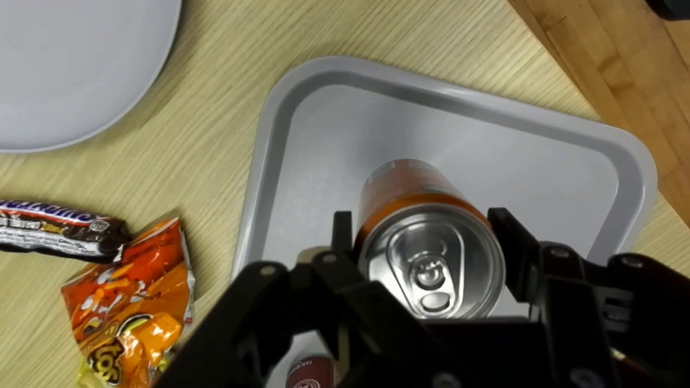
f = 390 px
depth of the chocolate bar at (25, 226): 29.2 cm
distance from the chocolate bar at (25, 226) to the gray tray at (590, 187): 43.4 cm
